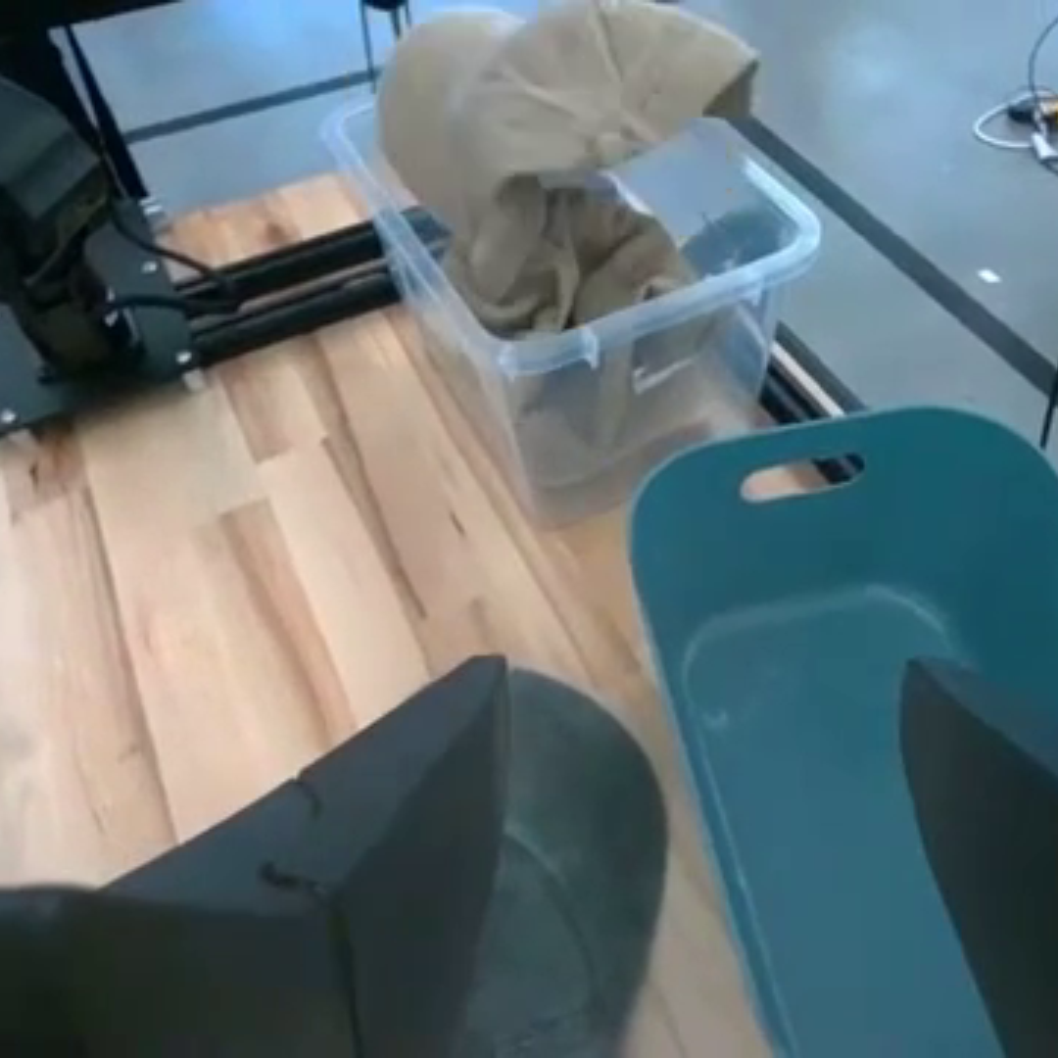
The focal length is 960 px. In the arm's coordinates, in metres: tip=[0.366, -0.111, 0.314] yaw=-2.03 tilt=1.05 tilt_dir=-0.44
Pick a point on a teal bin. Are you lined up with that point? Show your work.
Teal bin: at (941, 559)
Going straight down, the gripper lands: below the picture
Error right in the picture: about 0.137 m
Error up in the picture: about 0.240 m
Picture right, in the arm's axes = (cos(yaw), sin(yaw)) = (cos(-2.03), sin(-2.03)) = (-0.443, -0.896)
Picture up, in the arm's axes = (-sin(yaw), cos(yaw)) = (0.896, -0.443)
Move = error right * picture right + error up * picture up = 0.137 * (-0.443, -0.896) + 0.240 * (0.896, -0.443) = (0.154, -0.229) m
New position = tip + move = (0.366, -0.111) + (0.154, -0.229) = (0.520, -0.340) m
Distance to move = sqrt(0.154^2 + (-0.229)^2) = 0.276 m
Lined up (within 0.02 m)? 0.276 >= 0.02, so no
